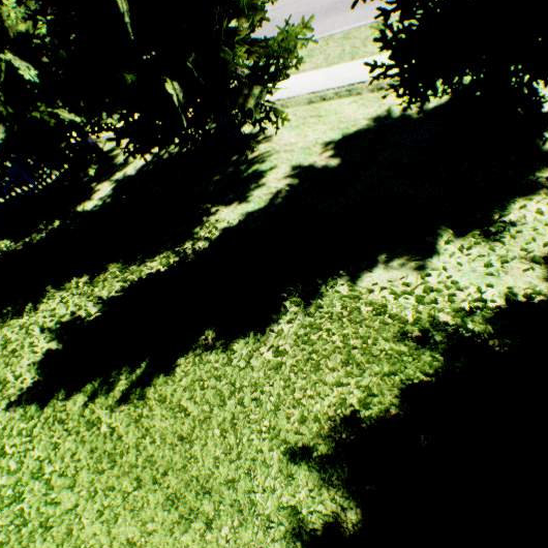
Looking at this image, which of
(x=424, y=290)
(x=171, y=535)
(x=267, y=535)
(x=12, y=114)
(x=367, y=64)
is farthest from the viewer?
(x=12, y=114)

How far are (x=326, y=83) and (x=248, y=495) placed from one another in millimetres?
8959

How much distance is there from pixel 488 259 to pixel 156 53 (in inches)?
239

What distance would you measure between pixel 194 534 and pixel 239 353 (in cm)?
188

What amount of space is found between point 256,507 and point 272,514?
0.58ft

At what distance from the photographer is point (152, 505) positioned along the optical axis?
3.20 m

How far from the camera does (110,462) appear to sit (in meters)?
3.67

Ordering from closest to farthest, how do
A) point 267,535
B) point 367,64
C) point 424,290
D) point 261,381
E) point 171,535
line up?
point 267,535
point 171,535
point 261,381
point 424,290
point 367,64

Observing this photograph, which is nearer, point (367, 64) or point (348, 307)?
point (348, 307)

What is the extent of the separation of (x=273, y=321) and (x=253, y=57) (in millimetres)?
5790

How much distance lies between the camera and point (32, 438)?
13.6 feet

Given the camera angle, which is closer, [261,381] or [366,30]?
[261,381]

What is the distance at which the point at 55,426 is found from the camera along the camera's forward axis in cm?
421

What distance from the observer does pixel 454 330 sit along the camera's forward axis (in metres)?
3.59

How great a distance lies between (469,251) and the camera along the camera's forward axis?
4479 millimetres

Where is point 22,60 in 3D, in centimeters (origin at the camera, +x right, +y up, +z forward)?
(-618, 523, 779)

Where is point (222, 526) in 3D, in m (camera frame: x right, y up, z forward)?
(-0.48, -2.33, 2.99)

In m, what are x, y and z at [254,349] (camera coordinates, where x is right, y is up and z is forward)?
(-0.25, -0.97, 4.18)

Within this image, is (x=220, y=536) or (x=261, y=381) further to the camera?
(x=261, y=381)

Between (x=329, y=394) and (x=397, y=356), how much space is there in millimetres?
827

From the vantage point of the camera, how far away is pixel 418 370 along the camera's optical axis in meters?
3.42

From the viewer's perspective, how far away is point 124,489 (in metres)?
3.43

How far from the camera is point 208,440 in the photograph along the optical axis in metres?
3.50
